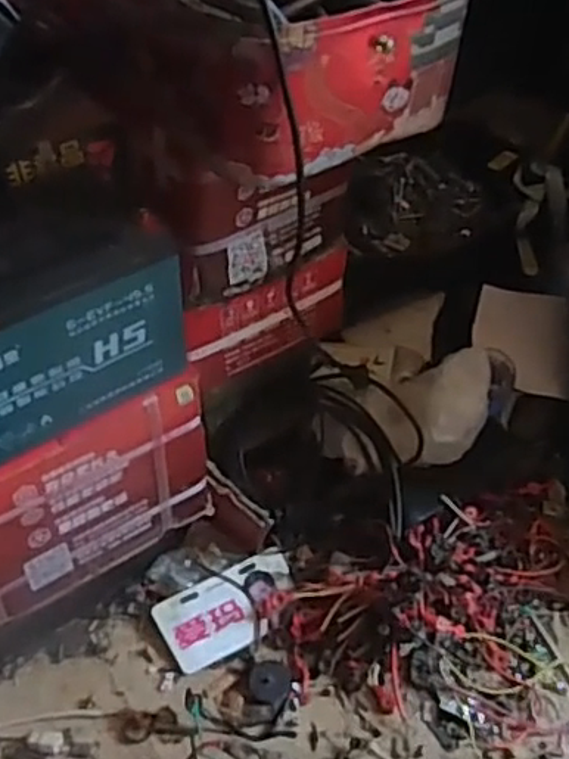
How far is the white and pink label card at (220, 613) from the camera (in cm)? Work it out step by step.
Opposite edges: (162, 640), (289, 573)
Physical size ≈ 16.2 cm
Size in pixels = sqrt((289 - 162)^2 + (640 - 573)^2) = 144 px
Focal length ≈ 840 px
Distance = focal length * physical size / size in pixels = 840 * 16.2 / 144 = 94.5 cm
